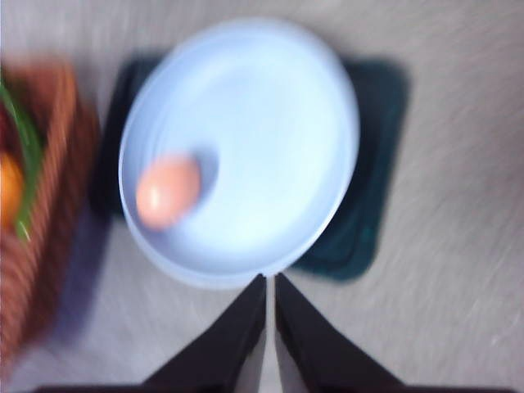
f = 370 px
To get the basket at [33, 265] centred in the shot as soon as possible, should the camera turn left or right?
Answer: left
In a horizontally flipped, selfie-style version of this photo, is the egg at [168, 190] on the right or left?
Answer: right
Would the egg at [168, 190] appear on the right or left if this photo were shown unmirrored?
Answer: left
